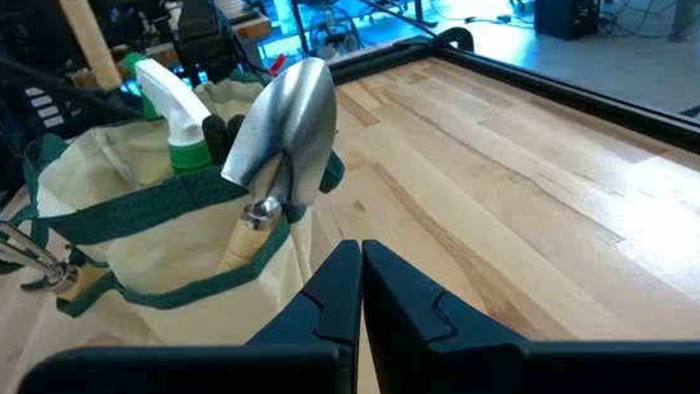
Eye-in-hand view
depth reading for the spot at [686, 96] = 221 cm
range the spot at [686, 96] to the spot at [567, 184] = 247 cm
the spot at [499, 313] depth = 27 cm
